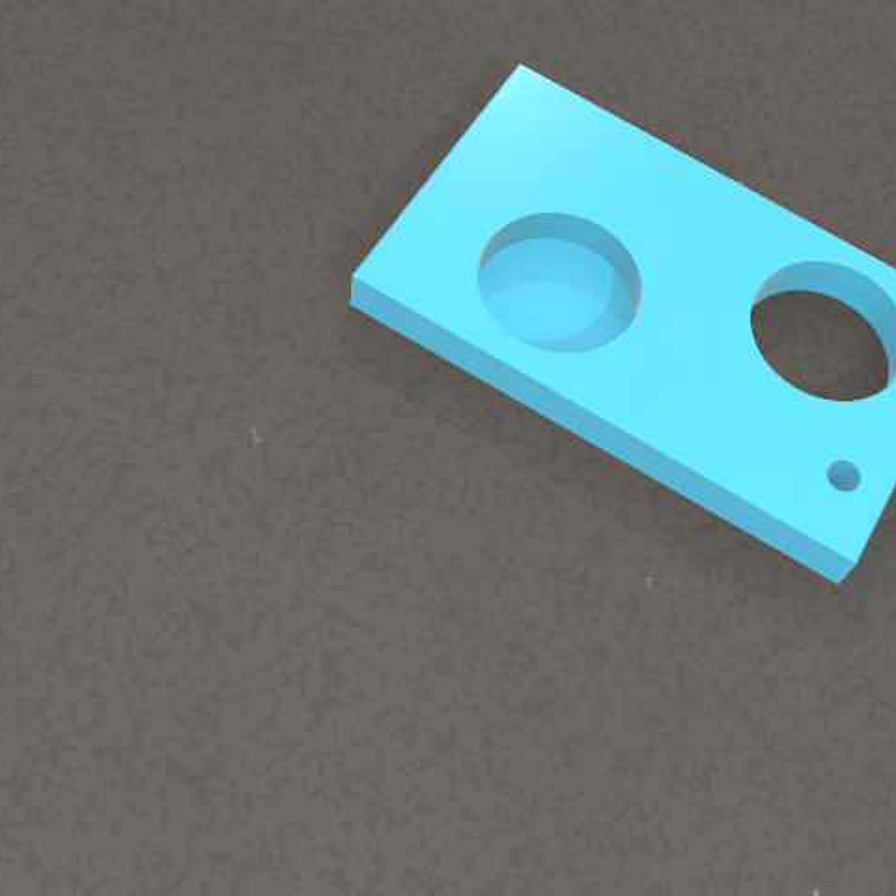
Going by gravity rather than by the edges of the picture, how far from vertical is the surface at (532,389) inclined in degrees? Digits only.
1
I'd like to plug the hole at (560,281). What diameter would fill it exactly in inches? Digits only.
1.2
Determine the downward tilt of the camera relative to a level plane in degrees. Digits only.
63
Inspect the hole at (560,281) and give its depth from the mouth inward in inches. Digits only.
0.3
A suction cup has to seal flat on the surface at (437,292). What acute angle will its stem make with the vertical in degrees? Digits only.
0
